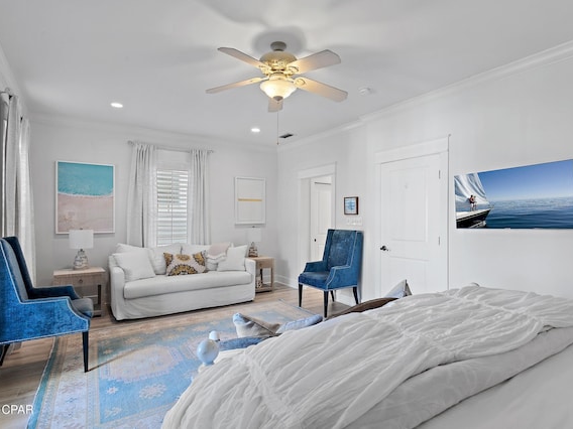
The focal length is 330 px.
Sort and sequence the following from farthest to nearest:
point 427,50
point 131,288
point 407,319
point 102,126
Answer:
point 102,126 → point 131,288 → point 427,50 → point 407,319

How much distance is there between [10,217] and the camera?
313 cm

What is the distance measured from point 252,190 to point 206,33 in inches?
155

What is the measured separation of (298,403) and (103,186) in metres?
4.99

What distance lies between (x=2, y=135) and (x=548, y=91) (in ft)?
15.8

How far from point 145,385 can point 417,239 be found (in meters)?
3.13

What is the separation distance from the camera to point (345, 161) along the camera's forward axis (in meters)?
5.07

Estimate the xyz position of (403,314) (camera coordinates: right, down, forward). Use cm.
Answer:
(52, 45, 149)

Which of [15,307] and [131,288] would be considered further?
[131,288]

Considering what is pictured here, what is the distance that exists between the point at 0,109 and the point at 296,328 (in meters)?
3.32

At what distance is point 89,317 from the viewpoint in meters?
2.86

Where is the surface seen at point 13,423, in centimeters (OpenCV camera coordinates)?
(-174, 133, 212)

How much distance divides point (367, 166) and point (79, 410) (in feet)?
13.1

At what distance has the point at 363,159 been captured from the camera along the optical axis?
475 centimetres

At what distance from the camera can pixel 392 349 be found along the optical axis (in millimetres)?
1141

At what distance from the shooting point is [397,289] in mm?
2194

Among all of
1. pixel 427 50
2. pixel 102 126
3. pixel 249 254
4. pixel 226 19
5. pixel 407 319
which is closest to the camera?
pixel 407 319

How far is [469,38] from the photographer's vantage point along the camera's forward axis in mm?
2597

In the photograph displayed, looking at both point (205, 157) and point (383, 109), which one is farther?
point (205, 157)

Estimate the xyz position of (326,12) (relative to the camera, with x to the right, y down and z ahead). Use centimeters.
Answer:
(27, -138, 228)

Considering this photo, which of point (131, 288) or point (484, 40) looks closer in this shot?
point (484, 40)

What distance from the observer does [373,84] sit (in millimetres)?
3480

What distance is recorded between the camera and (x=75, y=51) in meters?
2.82
